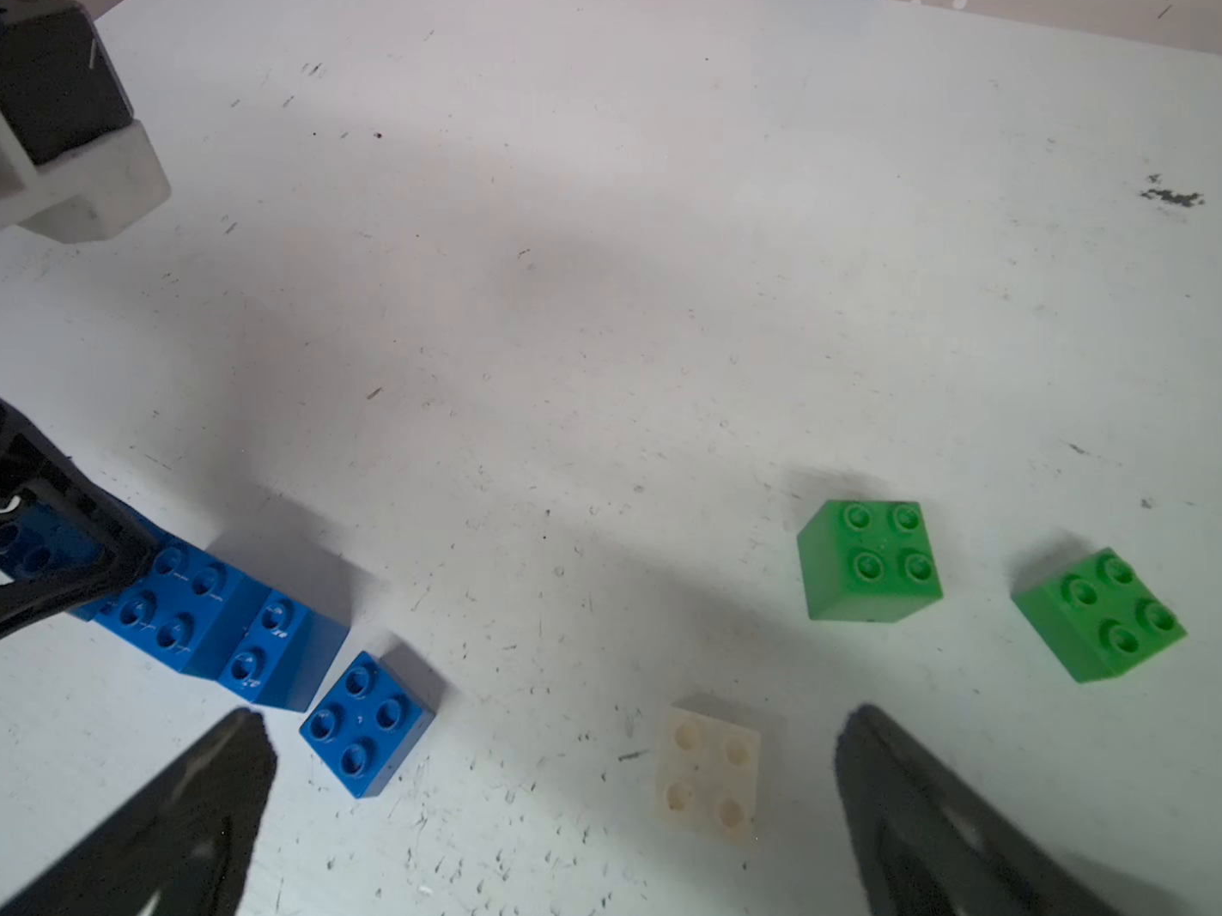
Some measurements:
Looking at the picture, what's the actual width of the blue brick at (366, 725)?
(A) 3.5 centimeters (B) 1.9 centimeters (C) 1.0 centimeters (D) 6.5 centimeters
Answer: (A)
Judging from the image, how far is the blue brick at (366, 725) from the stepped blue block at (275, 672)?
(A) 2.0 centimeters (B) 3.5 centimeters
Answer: (B)
